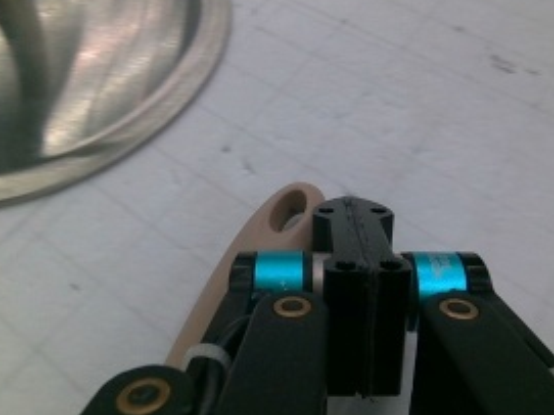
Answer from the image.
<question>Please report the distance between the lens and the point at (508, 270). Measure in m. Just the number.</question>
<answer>0.110</answer>
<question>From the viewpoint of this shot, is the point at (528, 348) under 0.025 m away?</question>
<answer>No</answer>
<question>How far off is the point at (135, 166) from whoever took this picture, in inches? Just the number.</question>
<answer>5.2</answer>
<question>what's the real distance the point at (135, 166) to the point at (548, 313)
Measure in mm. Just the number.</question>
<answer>118</answer>
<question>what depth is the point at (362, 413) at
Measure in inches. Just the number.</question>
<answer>3.7</answer>
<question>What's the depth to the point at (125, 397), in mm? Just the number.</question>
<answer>55</answer>
